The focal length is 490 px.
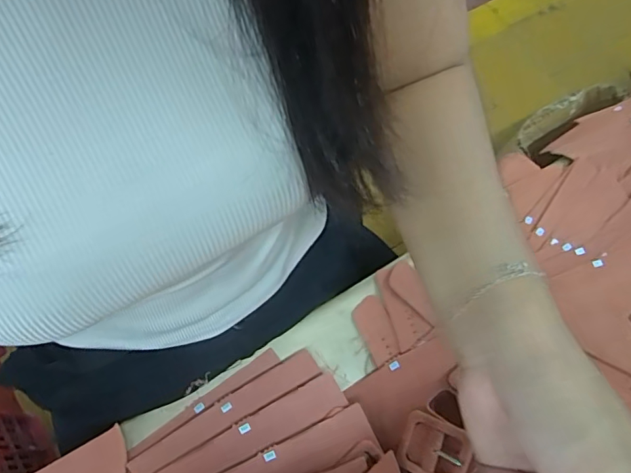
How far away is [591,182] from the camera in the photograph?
0.482m

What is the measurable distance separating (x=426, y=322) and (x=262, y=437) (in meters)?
0.165

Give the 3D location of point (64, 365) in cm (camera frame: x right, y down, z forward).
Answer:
(-20.1, 10.3, 37.7)

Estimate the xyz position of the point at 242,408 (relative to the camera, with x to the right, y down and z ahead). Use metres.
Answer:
(-0.059, 0.139, 0.383)

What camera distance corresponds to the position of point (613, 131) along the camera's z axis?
20.50 inches

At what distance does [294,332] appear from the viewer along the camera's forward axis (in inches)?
16.59

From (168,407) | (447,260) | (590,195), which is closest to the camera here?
(447,260)

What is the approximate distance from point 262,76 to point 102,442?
0.328 meters

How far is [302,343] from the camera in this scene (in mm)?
419

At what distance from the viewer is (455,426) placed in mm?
354

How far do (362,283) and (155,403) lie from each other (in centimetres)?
20.8

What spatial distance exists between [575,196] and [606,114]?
0.403ft

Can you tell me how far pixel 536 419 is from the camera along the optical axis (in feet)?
0.637

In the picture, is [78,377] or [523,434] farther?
[78,377]

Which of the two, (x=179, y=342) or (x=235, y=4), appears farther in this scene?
(x=179, y=342)

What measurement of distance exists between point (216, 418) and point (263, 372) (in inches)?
2.11

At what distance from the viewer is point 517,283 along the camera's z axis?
0.229 metres

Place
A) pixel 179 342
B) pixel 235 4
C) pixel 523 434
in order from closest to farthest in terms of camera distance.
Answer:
1. pixel 235 4
2. pixel 523 434
3. pixel 179 342

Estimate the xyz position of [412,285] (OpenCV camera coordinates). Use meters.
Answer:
(0.085, 0.044, 0.435)

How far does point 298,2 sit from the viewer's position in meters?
0.160

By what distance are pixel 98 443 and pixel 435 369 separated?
0.909 feet

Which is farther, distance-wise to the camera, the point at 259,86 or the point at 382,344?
the point at 382,344

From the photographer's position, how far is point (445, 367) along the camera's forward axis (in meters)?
0.383
